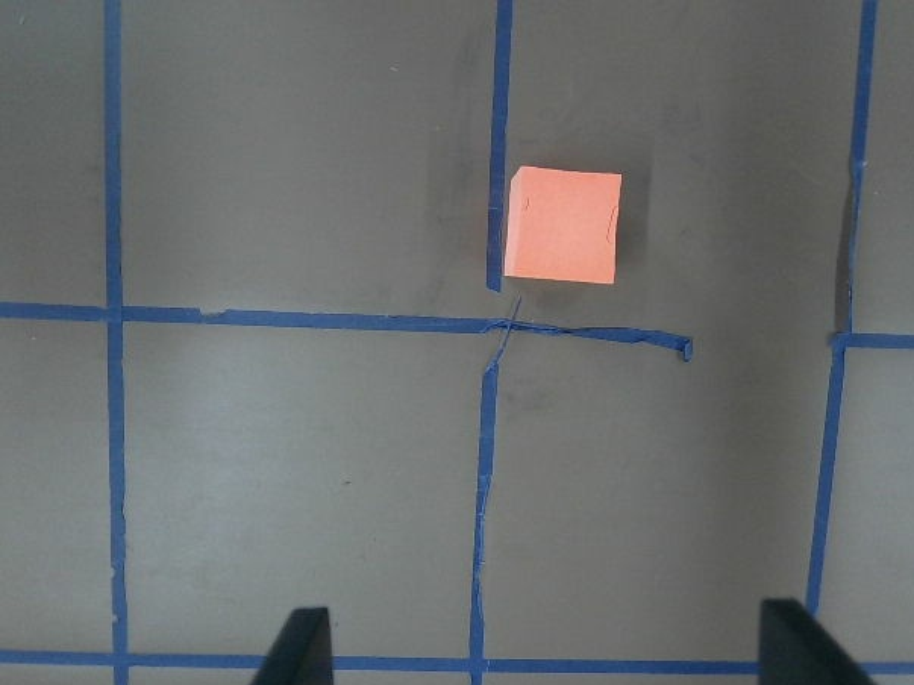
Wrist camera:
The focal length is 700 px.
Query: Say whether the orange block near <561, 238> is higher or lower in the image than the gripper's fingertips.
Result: higher
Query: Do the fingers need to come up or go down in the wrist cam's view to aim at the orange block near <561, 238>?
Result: up
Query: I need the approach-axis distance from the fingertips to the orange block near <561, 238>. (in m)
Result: 0.256m
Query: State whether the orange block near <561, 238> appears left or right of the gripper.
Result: right
